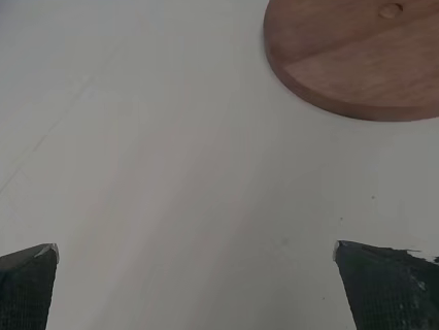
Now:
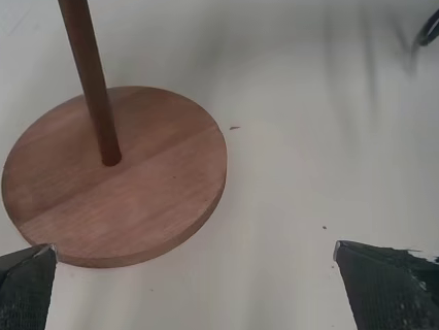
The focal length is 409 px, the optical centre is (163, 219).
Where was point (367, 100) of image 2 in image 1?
out of view
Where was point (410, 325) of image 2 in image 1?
on the gripper
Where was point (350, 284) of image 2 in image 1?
on the gripper
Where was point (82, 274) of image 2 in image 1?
[342, 123]
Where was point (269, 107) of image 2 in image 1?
out of view
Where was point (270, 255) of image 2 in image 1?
out of view
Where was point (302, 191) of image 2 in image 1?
out of view
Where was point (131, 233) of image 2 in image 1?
[406, 89]
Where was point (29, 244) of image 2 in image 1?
[284, 89]
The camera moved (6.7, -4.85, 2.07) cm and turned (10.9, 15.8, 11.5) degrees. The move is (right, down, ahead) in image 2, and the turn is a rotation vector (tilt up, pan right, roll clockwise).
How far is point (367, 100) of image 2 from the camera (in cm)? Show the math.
In image 1: out of view, so can't triangulate
Depth ≈ 26.8 cm
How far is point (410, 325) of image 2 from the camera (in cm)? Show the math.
In image 1: it moves with the camera, so can't triangulate
Depth ≈ 7.3 cm
